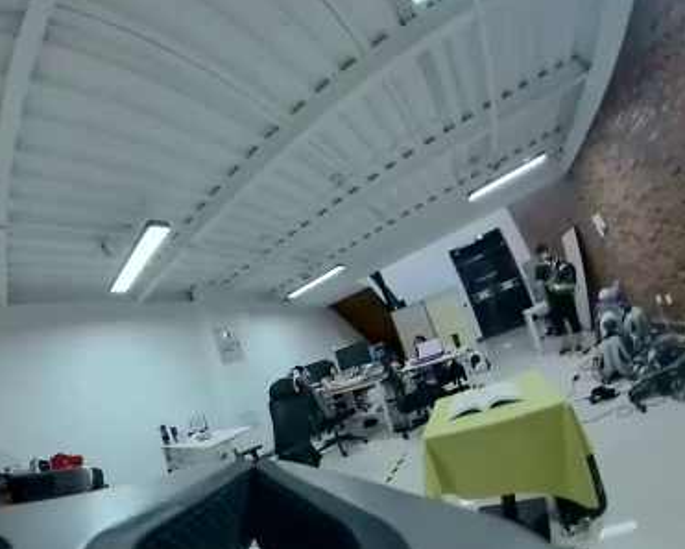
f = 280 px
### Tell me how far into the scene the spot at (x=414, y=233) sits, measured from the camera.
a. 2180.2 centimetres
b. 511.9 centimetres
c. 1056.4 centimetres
b

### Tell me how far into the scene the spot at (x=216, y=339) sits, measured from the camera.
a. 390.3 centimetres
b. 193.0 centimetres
a

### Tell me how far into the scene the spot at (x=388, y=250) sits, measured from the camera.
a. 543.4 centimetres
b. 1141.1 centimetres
a

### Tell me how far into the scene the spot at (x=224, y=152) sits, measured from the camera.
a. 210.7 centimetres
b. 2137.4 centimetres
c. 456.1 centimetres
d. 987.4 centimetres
a

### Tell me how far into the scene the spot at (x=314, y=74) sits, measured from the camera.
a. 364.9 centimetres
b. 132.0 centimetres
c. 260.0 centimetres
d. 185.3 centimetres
d

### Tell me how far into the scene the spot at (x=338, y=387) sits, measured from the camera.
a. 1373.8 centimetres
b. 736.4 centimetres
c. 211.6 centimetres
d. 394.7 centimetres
d

